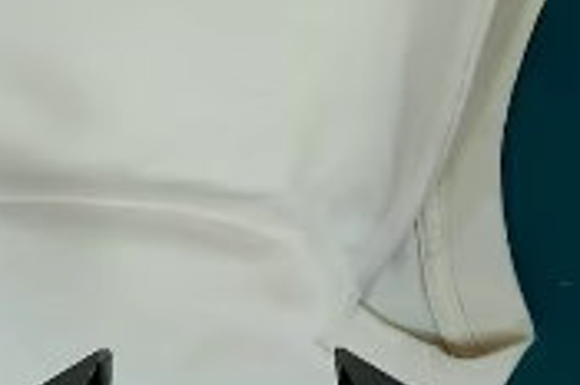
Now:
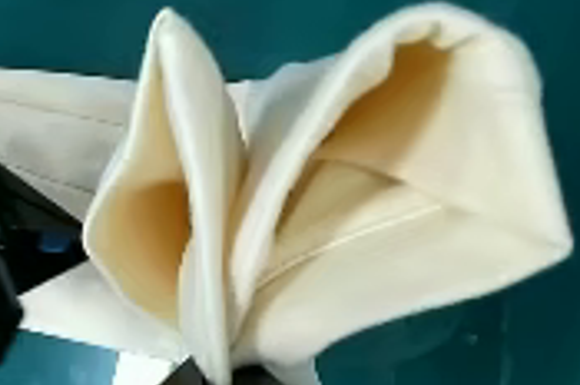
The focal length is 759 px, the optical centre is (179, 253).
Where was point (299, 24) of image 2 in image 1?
out of view
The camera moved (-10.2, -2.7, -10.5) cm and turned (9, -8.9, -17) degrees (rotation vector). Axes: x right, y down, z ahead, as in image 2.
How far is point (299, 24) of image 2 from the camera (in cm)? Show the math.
Same point in image 1: out of view, so can't triangulate
Depth ≈ 41.9 cm
